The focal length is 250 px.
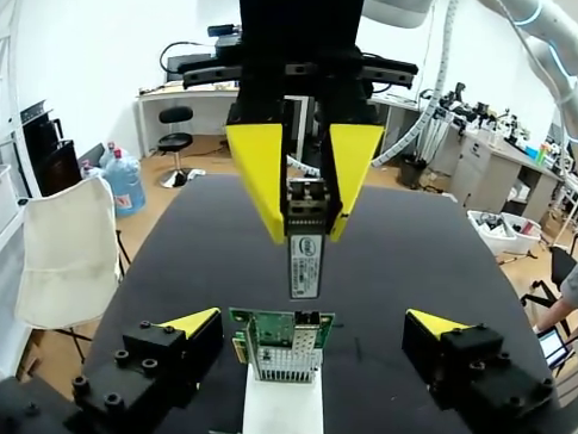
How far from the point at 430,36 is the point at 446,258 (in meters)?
2.966

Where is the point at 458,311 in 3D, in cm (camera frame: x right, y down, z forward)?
(25.7, 14.7, 30.1)

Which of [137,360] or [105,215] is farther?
[105,215]

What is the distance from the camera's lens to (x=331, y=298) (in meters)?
0.329

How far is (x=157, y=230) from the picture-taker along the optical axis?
41.9 centimetres

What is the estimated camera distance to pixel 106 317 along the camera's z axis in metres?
0.265

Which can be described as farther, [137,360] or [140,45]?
[140,45]

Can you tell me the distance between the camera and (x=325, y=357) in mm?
259

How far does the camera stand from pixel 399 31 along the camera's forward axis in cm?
201.7

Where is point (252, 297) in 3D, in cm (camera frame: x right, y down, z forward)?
(-5.1, 10.8, 32.4)

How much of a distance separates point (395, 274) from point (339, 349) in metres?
0.163

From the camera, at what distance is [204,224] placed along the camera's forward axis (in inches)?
17.40

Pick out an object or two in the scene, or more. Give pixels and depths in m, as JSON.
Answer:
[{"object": "optical module", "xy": [303, 253], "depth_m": 0.129}]

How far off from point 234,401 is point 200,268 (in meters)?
0.202

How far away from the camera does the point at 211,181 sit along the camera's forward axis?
1.855ft

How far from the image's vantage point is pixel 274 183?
114 millimetres

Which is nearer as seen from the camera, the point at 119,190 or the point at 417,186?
the point at 119,190

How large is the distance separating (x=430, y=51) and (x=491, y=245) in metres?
2.239
